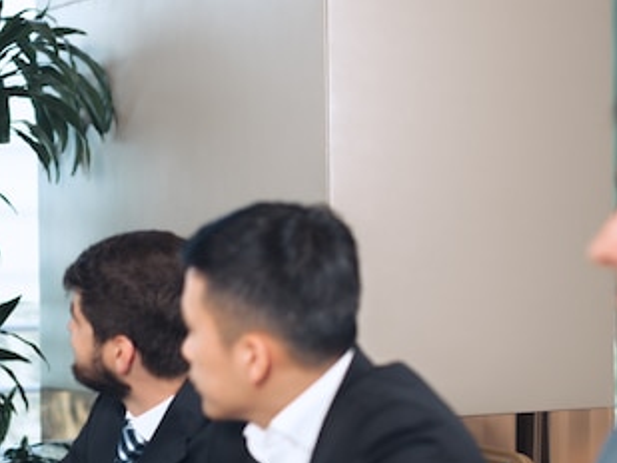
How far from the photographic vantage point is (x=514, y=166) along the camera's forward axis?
434 cm

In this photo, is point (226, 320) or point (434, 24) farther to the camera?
point (434, 24)

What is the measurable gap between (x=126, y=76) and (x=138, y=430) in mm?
2340

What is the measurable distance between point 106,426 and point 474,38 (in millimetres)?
1805

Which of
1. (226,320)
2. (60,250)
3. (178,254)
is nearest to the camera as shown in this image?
(226,320)

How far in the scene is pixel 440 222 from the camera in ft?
13.9

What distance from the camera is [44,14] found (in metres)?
5.22

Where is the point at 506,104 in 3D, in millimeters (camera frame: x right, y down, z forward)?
(517, -332, 4322)

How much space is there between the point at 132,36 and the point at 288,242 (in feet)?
9.92

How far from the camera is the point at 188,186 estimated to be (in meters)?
4.64

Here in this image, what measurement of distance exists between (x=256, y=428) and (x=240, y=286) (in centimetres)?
22

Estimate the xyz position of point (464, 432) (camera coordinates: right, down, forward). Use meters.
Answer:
(0.19, 0.24, 1.98)

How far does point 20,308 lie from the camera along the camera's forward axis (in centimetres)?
558

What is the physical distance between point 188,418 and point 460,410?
173 cm

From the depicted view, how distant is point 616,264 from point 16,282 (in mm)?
4305

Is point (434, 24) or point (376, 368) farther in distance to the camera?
point (434, 24)

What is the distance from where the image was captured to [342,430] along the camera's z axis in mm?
1970

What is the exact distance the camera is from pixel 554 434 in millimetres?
4466

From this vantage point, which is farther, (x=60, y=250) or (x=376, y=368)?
(x=60, y=250)

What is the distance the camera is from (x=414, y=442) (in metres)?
1.91

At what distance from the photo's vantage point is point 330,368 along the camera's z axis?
204cm

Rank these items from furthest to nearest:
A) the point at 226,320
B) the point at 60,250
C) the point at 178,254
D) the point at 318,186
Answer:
1. the point at 60,250
2. the point at 318,186
3. the point at 178,254
4. the point at 226,320

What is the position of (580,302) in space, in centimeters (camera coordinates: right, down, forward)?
(74, 19, 446)
